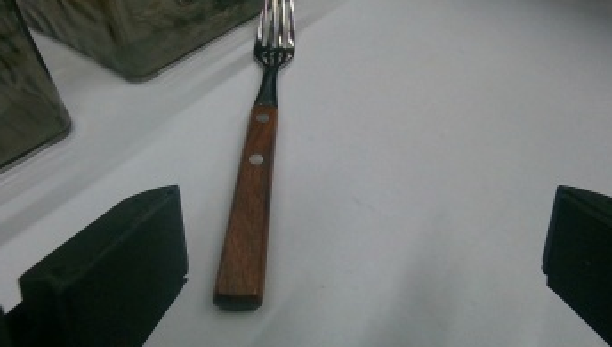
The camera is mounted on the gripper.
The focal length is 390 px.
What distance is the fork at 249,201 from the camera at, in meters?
Approx. 0.151 meters
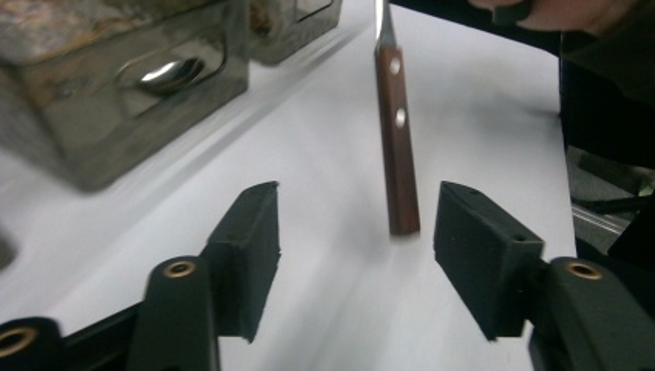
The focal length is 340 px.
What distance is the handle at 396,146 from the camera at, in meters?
Approx. 0.163 meters
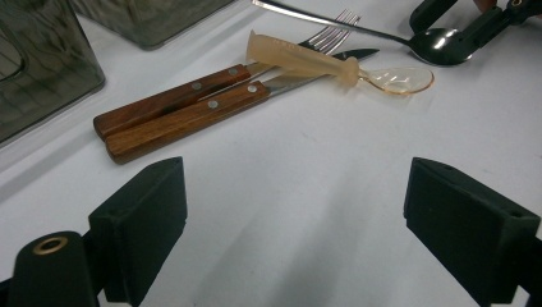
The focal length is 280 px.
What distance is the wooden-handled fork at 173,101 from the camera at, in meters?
Approx. 0.164 meters
